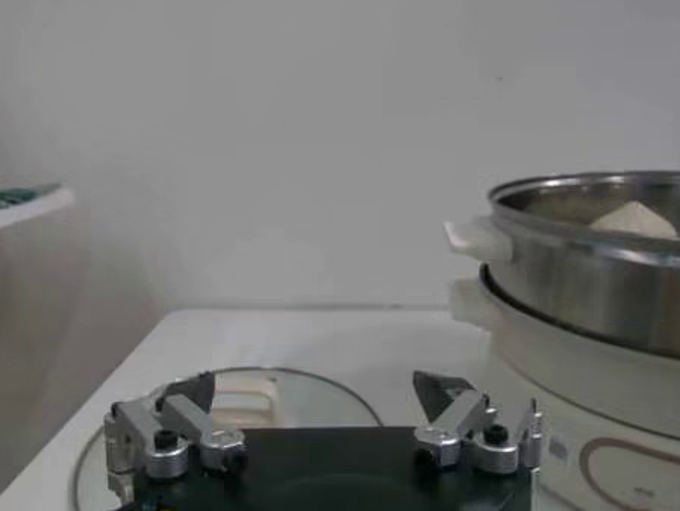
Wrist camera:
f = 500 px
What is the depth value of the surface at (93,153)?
722 mm.
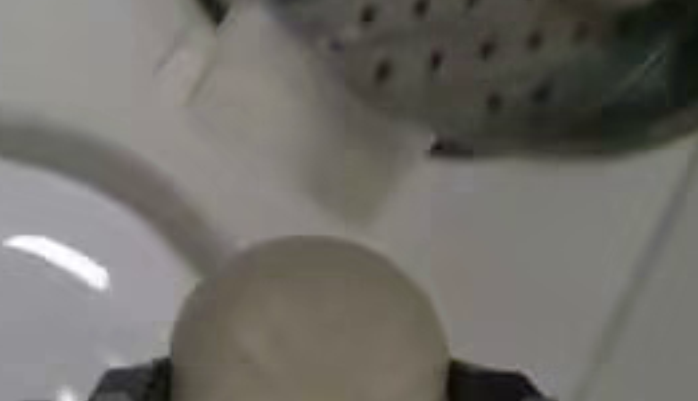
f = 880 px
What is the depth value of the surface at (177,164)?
481 mm.
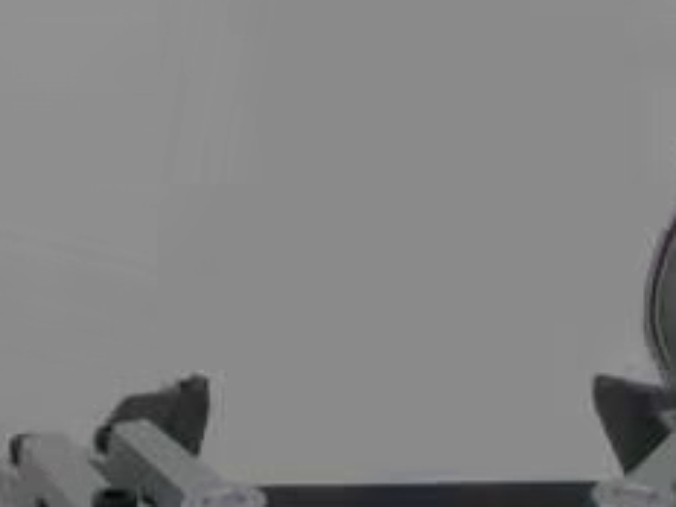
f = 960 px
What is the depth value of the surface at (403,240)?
607 mm.
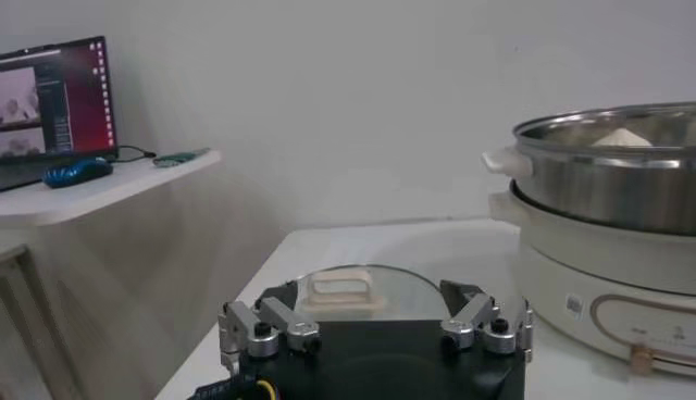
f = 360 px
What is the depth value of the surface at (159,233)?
898 mm.
